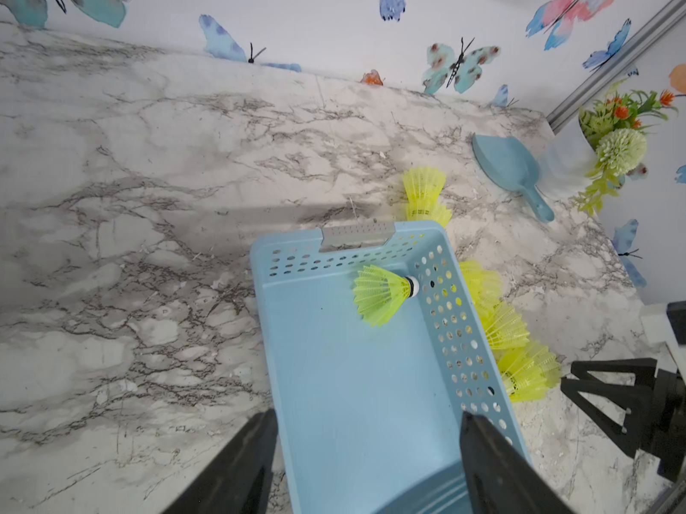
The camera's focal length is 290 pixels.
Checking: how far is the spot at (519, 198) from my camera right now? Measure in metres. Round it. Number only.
0.52
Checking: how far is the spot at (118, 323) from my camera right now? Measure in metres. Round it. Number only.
0.27
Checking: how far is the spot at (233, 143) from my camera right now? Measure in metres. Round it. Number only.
0.37
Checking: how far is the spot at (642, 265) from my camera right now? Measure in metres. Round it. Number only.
0.57
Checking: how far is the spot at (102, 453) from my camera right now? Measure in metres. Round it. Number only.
0.24
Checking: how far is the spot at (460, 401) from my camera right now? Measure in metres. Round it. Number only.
0.31
